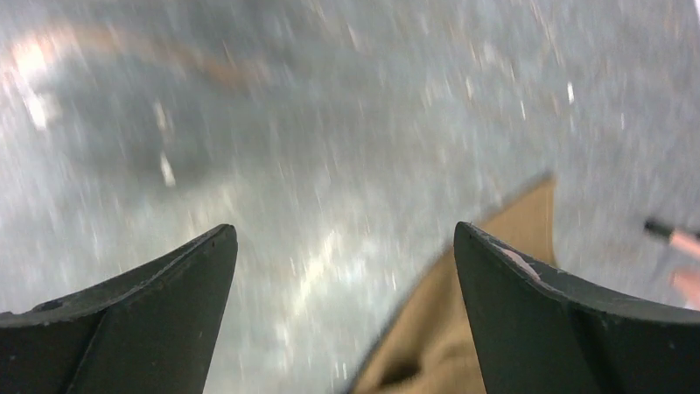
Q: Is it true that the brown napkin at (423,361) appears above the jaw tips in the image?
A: no
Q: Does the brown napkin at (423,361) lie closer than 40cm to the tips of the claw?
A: yes
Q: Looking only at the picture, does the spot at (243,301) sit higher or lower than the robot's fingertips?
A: lower
